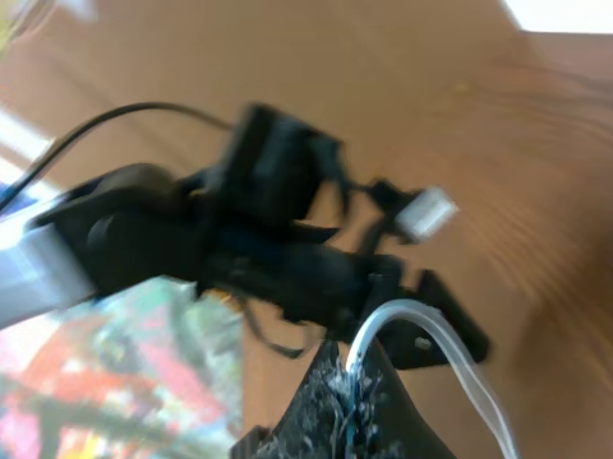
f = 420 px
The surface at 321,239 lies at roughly 292 millimetres from the camera.
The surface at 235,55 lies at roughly 702 millimetres from the camera.
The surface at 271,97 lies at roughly 737 millimetres from the camera.
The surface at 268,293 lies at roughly 269 millimetres from the camera.
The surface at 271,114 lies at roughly 251 millimetres from the camera.
